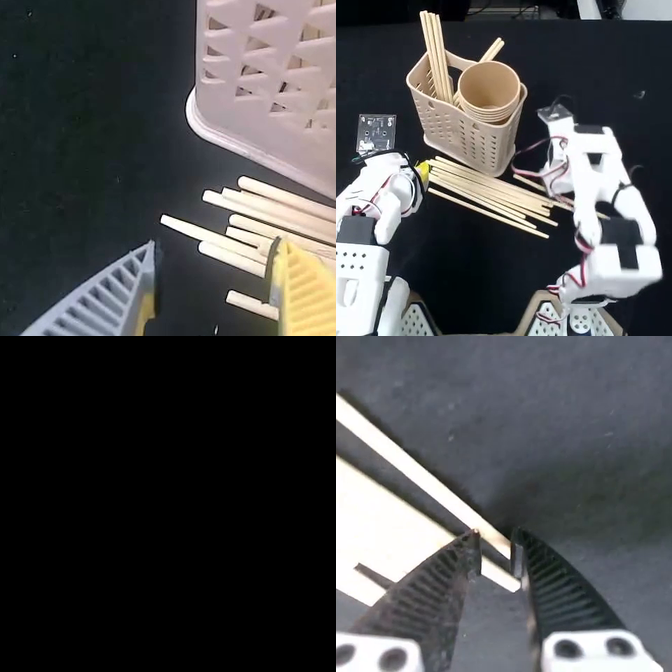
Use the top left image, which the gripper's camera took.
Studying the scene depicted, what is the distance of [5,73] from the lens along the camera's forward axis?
246 millimetres

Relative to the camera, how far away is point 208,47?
173mm

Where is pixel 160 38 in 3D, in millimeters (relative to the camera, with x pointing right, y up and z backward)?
(-4, 70, -253)

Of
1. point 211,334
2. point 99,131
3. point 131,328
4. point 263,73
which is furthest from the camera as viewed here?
point 99,131

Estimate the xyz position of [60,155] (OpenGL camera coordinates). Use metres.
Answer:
(-0.052, 0.006, -0.230)

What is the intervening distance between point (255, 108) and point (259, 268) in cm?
7.1

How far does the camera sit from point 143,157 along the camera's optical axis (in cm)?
22.9

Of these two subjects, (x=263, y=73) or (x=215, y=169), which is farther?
(x=215, y=169)

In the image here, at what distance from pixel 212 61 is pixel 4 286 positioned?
5.16 inches

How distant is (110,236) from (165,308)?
0.136 ft

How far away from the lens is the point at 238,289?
20.5 centimetres

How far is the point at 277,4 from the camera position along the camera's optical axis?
0.134 m

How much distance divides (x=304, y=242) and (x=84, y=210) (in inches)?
4.07

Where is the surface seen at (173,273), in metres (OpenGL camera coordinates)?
(0.002, -0.048, -0.209)

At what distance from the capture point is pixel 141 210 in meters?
0.219

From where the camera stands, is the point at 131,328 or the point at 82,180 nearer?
the point at 131,328

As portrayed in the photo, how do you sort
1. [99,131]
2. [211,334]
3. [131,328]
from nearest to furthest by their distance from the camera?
[131,328], [211,334], [99,131]

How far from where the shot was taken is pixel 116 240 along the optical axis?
0.214 m

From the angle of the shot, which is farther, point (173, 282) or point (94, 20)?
point (94, 20)

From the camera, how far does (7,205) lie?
0.221 metres

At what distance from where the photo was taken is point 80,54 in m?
0.250

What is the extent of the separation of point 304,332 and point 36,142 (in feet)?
0.565

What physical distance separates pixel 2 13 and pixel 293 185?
7.04 inches
